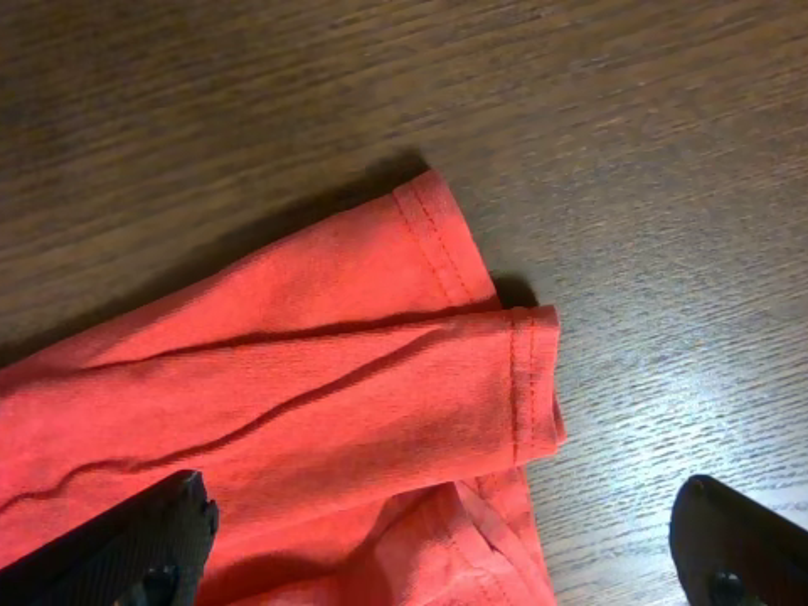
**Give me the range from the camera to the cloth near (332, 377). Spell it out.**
seventeen centimetres

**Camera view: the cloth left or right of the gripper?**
left

